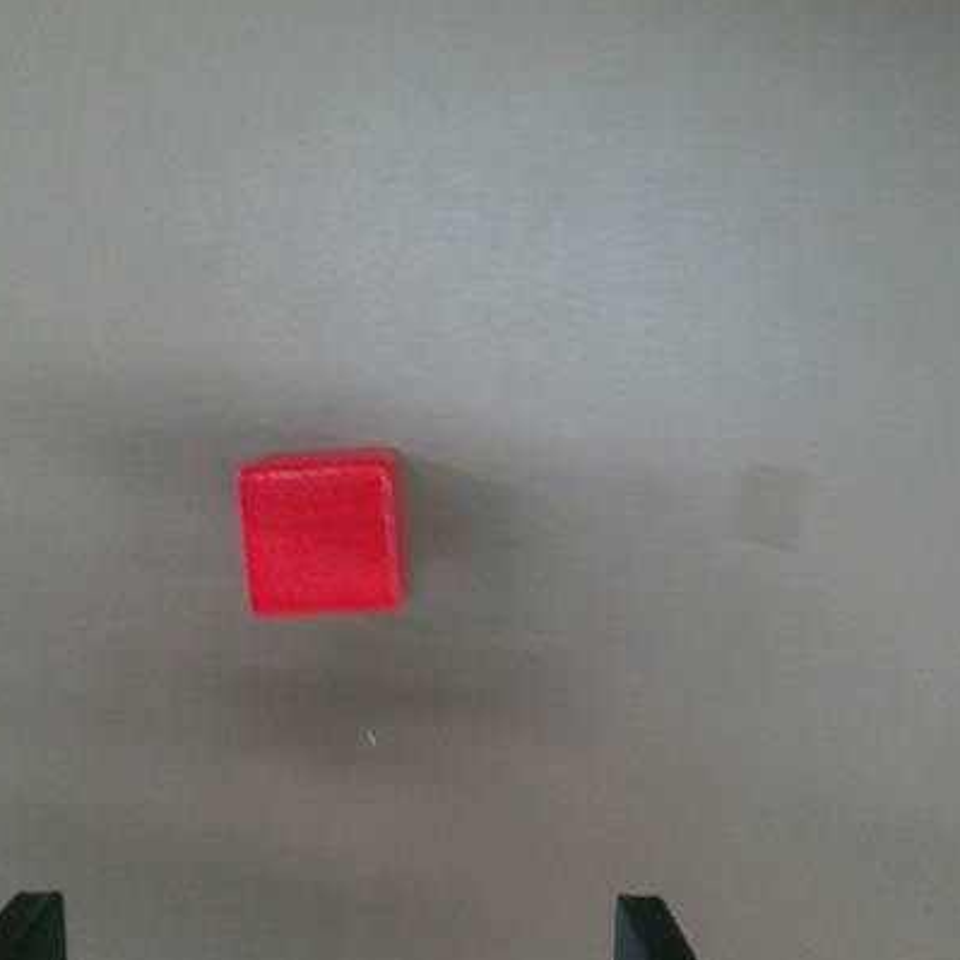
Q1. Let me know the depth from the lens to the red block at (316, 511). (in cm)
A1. Approximately 30.8 cm.

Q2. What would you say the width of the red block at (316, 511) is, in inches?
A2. Approximately 2.1 in.

